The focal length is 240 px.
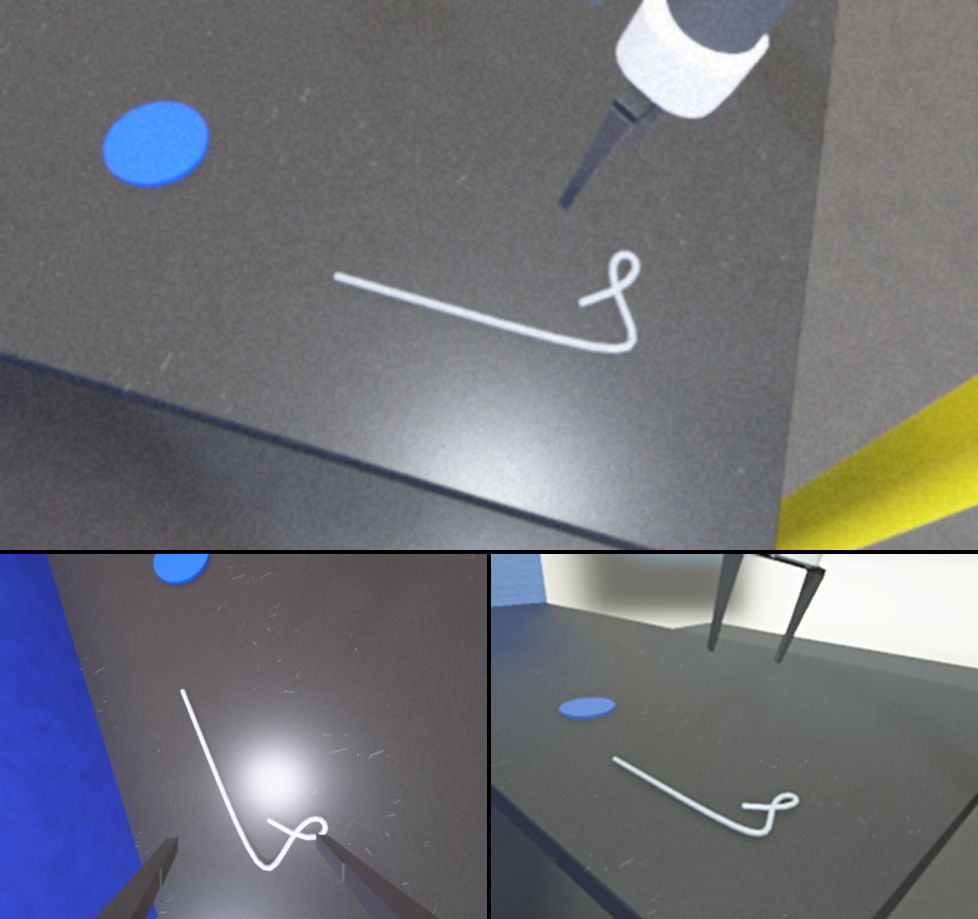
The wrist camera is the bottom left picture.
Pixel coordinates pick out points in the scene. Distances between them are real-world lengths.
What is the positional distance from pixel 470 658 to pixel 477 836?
0.179 meters

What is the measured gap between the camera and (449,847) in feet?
0.765

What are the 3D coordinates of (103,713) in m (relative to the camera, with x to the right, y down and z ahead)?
(-0.197, -0.032, 0.332)

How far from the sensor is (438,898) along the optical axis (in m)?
0.227

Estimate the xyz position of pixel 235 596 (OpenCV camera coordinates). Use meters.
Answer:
(-0.011, -0.191, 0.330)

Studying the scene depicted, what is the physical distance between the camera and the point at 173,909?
265 millimetres

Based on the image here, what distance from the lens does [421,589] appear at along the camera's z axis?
0.287 m

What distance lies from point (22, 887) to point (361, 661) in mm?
714

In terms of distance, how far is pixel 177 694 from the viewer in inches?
12.49

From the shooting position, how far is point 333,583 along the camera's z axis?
1.011ft

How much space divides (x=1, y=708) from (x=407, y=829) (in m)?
0.863

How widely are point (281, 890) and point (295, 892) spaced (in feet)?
0.046

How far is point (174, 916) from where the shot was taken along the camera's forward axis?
264 mm

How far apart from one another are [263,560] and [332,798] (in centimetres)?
32.3

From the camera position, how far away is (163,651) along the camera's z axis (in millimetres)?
334

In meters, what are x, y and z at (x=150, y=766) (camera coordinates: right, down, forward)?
(-0.121, 0.039, 0.304)

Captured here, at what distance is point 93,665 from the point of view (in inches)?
13.87
